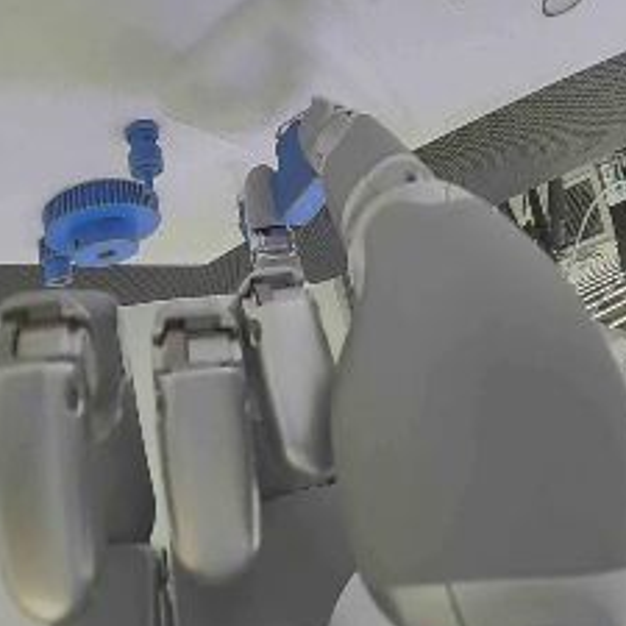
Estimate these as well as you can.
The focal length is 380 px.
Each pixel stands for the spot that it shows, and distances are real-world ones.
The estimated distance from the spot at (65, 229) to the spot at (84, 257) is 1.6 centimeters.
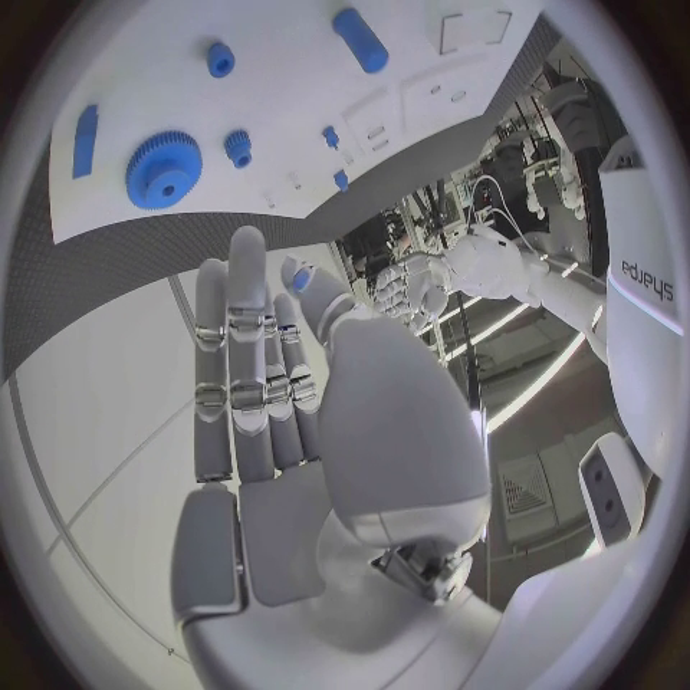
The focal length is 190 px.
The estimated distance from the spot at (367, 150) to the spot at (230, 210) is 19.5 centimeters.
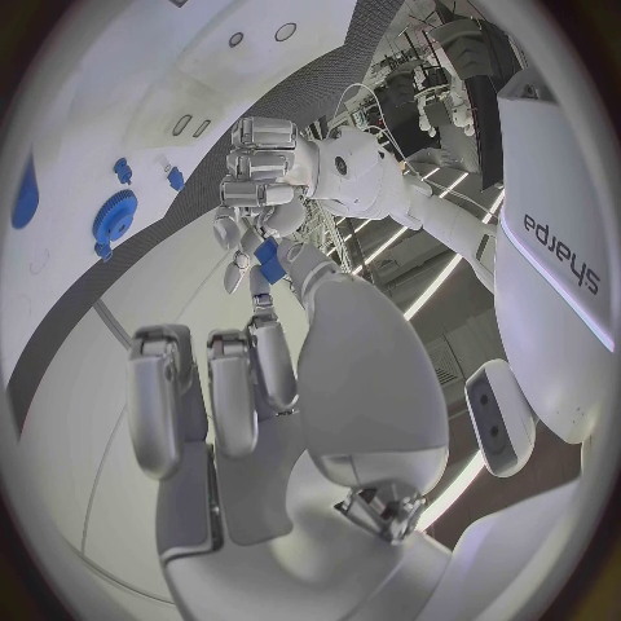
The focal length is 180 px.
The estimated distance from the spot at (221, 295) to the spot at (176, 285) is 37.5 centimeters.
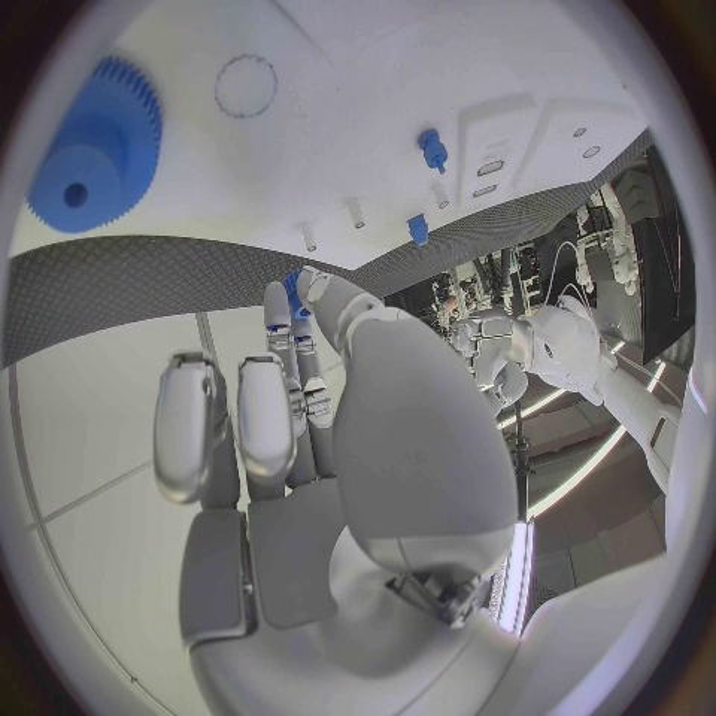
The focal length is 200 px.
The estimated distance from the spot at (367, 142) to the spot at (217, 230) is 10.8 centimeters.
